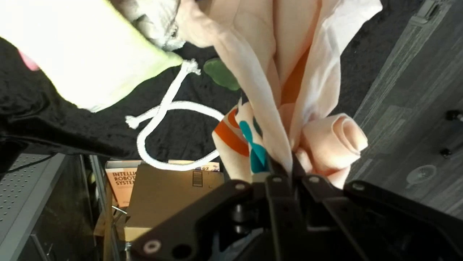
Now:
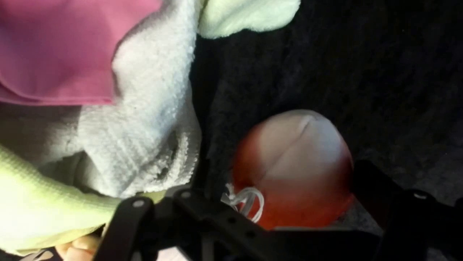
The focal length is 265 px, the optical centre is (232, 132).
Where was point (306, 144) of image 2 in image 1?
out of view
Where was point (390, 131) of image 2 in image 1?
out of view
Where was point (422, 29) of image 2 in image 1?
out of view
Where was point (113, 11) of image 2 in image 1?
out of view
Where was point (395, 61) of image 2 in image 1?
out of view
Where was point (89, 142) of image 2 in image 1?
[150, 9]
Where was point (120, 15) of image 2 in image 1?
out of view
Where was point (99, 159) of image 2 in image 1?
[156, 17]
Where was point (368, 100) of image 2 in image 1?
out of view
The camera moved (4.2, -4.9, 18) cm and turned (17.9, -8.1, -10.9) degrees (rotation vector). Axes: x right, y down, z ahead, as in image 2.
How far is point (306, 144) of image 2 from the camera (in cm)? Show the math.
Match in image 1: out of view, so can't triangulate
Estimated depth ≈ 14.9 cm
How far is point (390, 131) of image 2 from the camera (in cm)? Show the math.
Match in image 1: out of view, so can't triangulate
Estimated depth ≈ 19.7 cm
